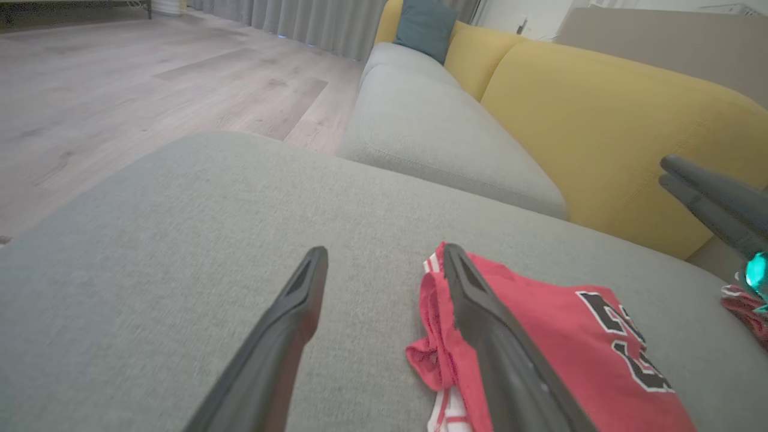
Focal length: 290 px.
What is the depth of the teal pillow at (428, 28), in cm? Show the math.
Real size ≈ 42.6 cm
Edges: (399, 20), (449, 35)
Size in pixels = sqrt((449 - 399)^2 + (35 - 20)^2) = 52 px
Depth = focal length * real size / size in pixels = 290 * 42.6 / 52 = 237.6 cm
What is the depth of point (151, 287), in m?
0.20
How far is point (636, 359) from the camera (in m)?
0.22
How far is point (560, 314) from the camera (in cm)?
22.4
